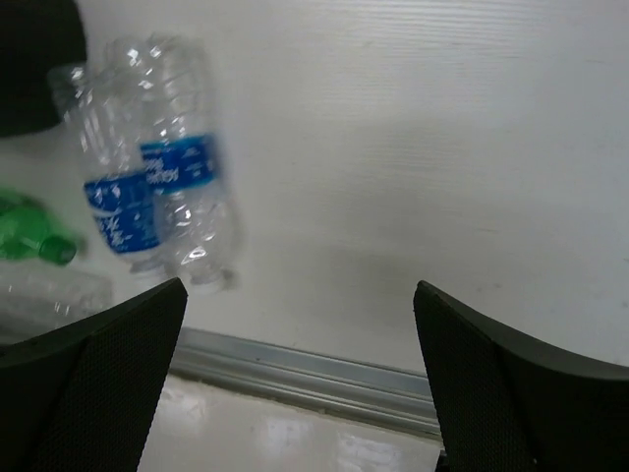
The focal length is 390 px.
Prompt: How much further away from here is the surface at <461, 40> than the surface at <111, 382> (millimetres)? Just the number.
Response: 185

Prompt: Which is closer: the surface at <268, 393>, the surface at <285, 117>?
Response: surface at <285, 117>

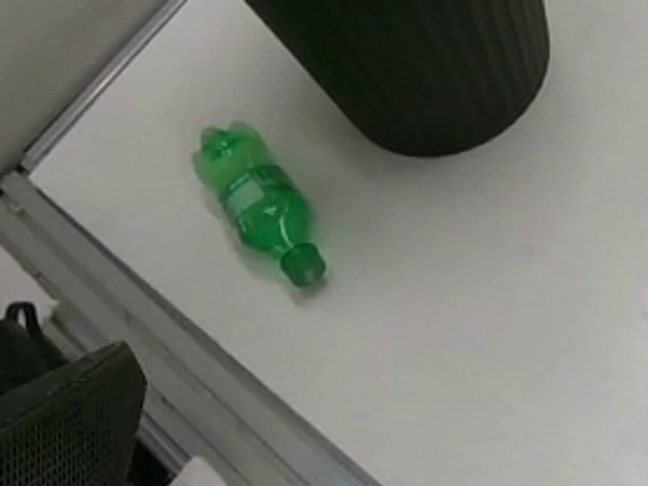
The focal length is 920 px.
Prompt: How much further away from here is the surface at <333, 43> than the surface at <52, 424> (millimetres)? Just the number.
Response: 474

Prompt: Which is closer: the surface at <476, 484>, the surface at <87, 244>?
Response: surface at <476, 484>

